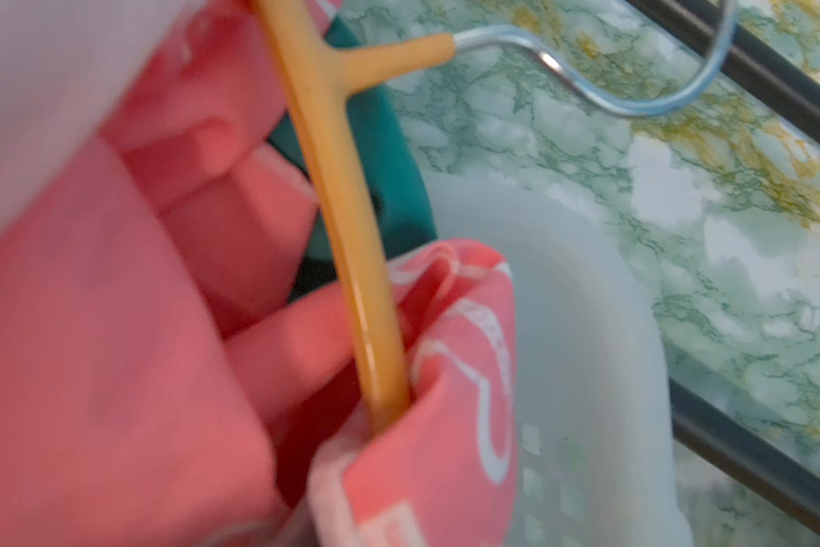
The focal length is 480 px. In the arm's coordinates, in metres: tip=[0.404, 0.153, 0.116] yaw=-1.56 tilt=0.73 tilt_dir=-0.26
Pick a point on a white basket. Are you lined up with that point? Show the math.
White basket: at (598, 343)
Going straight down, the gripper lands at: (344, 429)
Offset right in the image ≈ 0.050 m
Offset up in the image ≈ 0.030 m
Image right, in the arm's axes = (cos(yaw), sin(yaw)) = (cos(-1.56), sin(-1.56)) = (0.011, -1.000)
Image up, in the arm's axes = (-sin(yaw), cos(yaw)) = (1.000, 0.011)
Move = offset right × image right + offset up × image up = 0.050 × (0.011, -1.000) + 0.030 × (1.000, 0.011) = (0.031, -0.050) m
New position = tip + move = (0.404, 0.153) + (0.031, -0.050) = (0.435, 0.103) m
Length of the move = √(0.031² + (-0.050)²) = 0.059 m
Lined up (within 0.02 m)? 0.059 ≥ 0.02, so no
